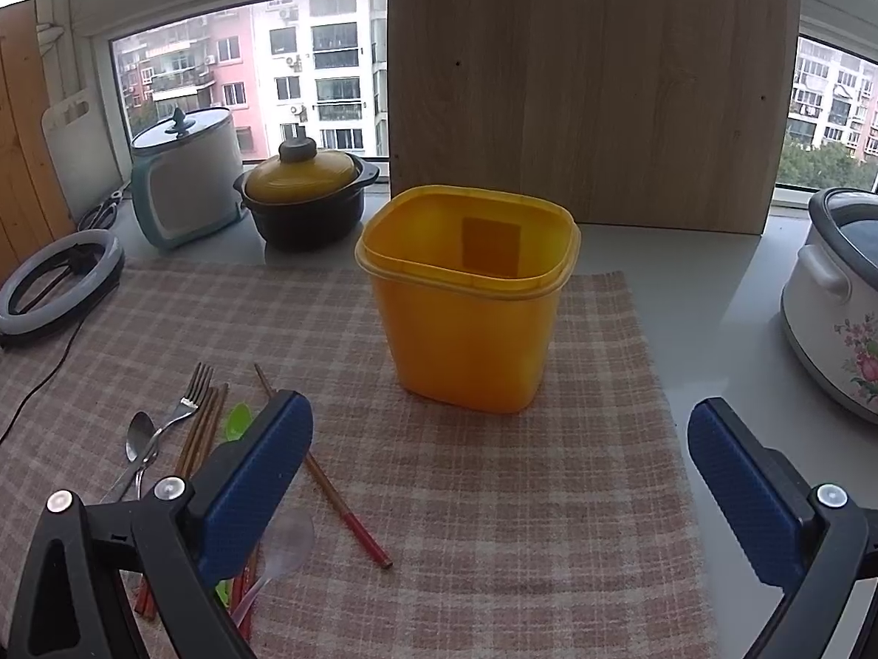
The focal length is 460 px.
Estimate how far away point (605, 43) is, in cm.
50.3
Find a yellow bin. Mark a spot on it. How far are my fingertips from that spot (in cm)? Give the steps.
Where the fingertips would meet: at (500, 387), depth ≈ 12.9 cm
Yellow bin: at (445, 283), depth ≈ 26.8 cm
Forward = object depth - fingertip depth = 26.8 - 12.9 = 13.9 cm
Right of the fingertips ≈ -3.1 cm
Down from the fingertips ≈ -2.4 cm
Straight-line distance = sqrt(forward^2 + right^2 + down^2) = sqrt(13.9^2 + (-3.1)^2 + (-2.4)^2) = 14.4 cm
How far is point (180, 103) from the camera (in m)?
0.647
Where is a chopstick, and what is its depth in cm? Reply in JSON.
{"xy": [338, 503], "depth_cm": 27.3}
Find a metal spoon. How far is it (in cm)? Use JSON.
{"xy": [142, 430], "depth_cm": 28.4}
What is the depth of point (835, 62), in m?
0.578
